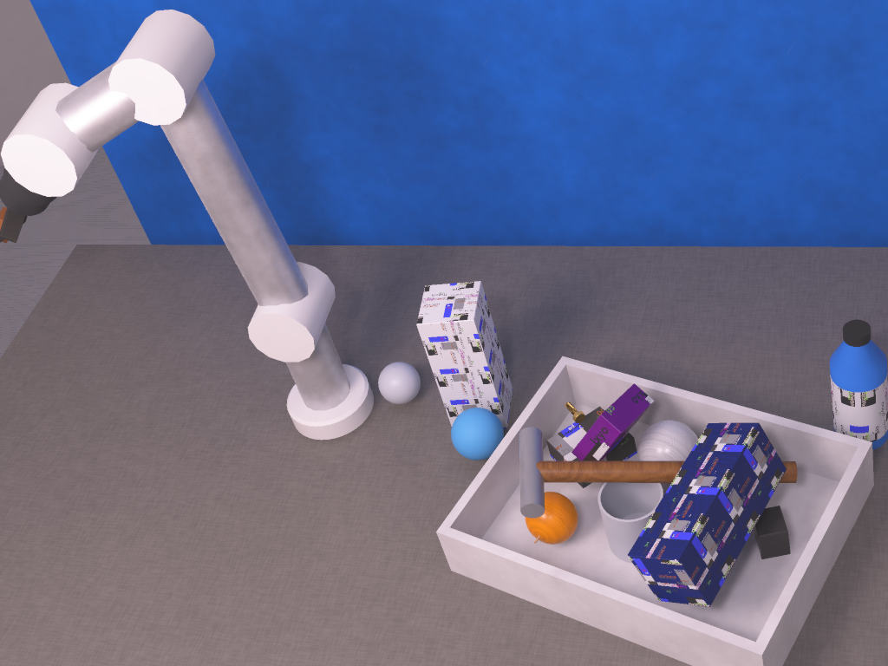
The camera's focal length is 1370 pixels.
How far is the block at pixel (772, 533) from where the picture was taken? Roughly 1.50 meters from the viewpoint.
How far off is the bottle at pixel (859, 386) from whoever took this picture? Roughly 1.54 meters from the viewpoint.
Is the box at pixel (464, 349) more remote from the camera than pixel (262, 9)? no
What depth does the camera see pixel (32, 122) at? 1.49 meters, roughly.
